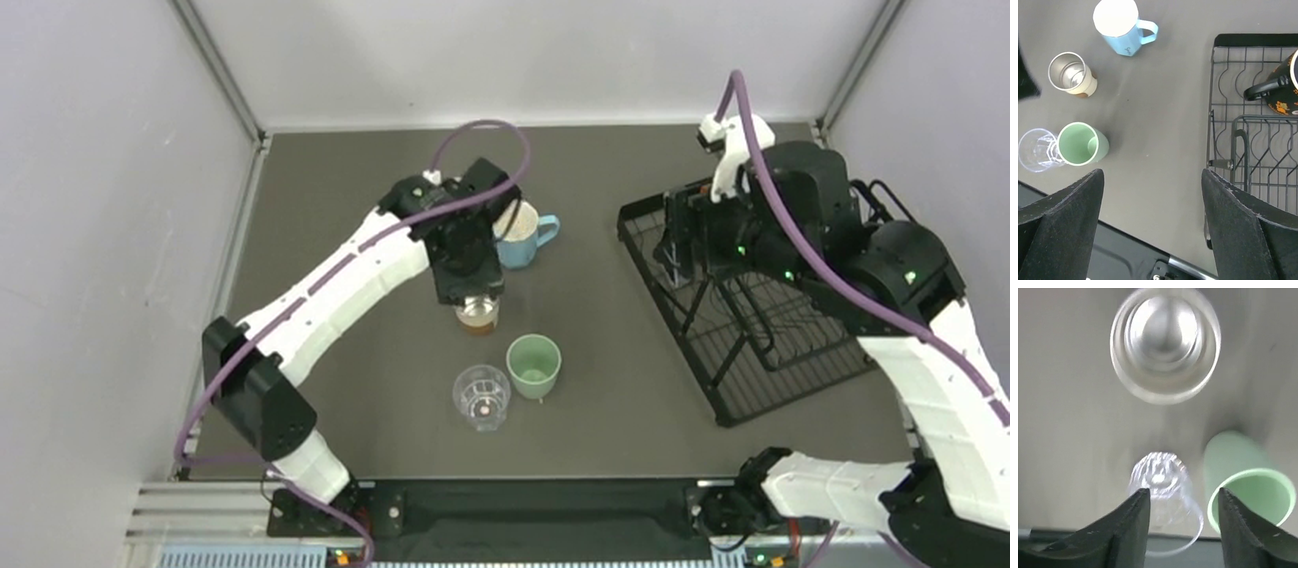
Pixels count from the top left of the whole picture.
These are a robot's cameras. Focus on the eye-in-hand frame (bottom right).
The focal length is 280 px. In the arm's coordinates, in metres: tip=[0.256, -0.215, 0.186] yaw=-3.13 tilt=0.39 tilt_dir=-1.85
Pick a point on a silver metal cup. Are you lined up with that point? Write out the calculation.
Silver metal cup: at (1164, 345)
Going straight down, the gripper lands at: (1166, 400)
Error right in the picture ≈ 0.000 m
Error up in the picture ≈ 0.057 m
Picture right, in the arm's axes = (cos(yaw), sin(yaw)) = (cos(-3.13), sin(-3.13)) = (-1.000, -0.012)
Picture up, in the arm's axes = (-sin(yaw), cos(yaw)) = (0.012, -1.000)
Move = error right × picture right + error up × picture up = 0.000 × (-1.000, -0.012) + 0.057 × (0.012, -1.000) = (0.001, -0.057) m
Goal = tip + move = (0.256, -0.215) + (0.001, -0.057) = (0.257, -0.272) m
Distance to move = √(0.001² + (-0.057)²) = 0.057 m
Lined up (within 0.02 m)? 0.057 ≥ 0.02, so no
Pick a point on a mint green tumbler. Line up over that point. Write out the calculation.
Mint green tumbler: at (1252, 491)
Going straight down, the gripper lands at: (1166, 400)
Error right in the picture ≈ 0.087 m
Error up in the picture ≈ -0.089 m
Picture right, in the arm's axes = (cos(yaw), sin(yaw)) = (cos(-3.13), sin(-3.13)) = (-1.000, -0.012)
Picture up, in the arm's axes = (-sin(yaw), cos(yaw)) = (0.012, -1.000)
Move = error right × picture right + error up × picture up = 0.087 × (-1.000, -0.012) + (-0.089) × (0.012, -1.000) = (-0.088, 0.088) m
Goal = tip + move = (0.256, -0.215) + (-0.088, 0.088) = (0.168, -0.127) m
Distance to move = √((-0.088)² + 0.088²) = 0.124 m
Already lined up (within 0.02 m)? 0.124 ≥ 0.02, so no
